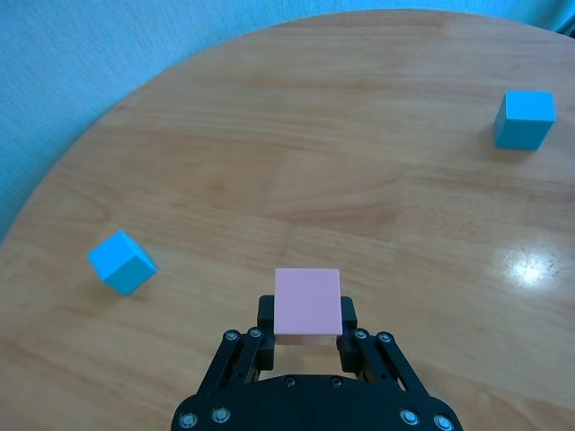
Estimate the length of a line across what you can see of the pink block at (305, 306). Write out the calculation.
Physical span: about 2.8 cm
Edge pixels: (274, 306), (340, 306)
Span in the image = 340 - 274 = 66 px
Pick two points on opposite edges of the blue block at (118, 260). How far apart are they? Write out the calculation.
Physical span: about 4.1 cm
Edge pixels: (105, 242), (138, 285)
Span in the image = sqrt((138 - 105)^2 + (285 - 242)^2) = 54 px
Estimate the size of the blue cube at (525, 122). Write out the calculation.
Physical span: about 4.2 cm
Edge pixels: (525, 92), (525, 149)
Span in the image = 149 - 92 = 57 px
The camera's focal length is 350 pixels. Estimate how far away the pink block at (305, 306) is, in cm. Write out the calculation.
Depth = focal length * physical span / span in the image = 350 * 2.8 / 66 = 14.8 cm
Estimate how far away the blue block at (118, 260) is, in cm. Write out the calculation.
Depth = focal length * physical span / span in the image = 350 * 4.1 / 54 = 26.6 cm
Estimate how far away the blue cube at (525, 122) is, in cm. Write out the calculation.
Depth = focal length * physical span / span in the image = 350 * 4.2 / 57 = 25.8 cm
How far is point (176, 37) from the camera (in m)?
0.422
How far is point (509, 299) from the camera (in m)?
0.214
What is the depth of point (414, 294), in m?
0.227
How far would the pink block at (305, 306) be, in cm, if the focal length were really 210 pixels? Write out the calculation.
Depth = focal length * physical span / span in the image = 210 * 2.8 / 66 = 8.9 cm
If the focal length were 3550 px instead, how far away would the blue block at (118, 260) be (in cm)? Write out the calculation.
Depth = focal length * physical span / span in the image = 3550 * 4.1 / 54 = 269.5 cm
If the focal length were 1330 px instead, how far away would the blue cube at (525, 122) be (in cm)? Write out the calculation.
Depth = focal length * physical span / span in the image = 1330 * 4.2 / 57 = 98.0 cm
